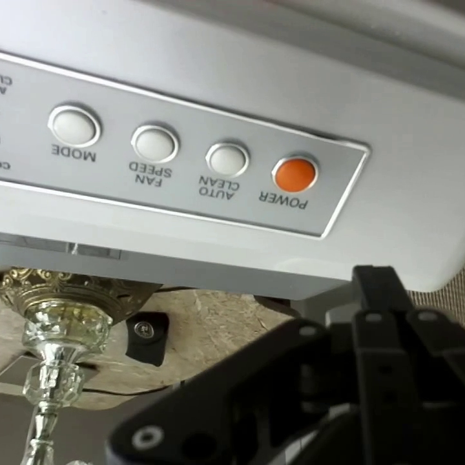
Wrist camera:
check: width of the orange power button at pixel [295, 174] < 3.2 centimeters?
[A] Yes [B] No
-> A
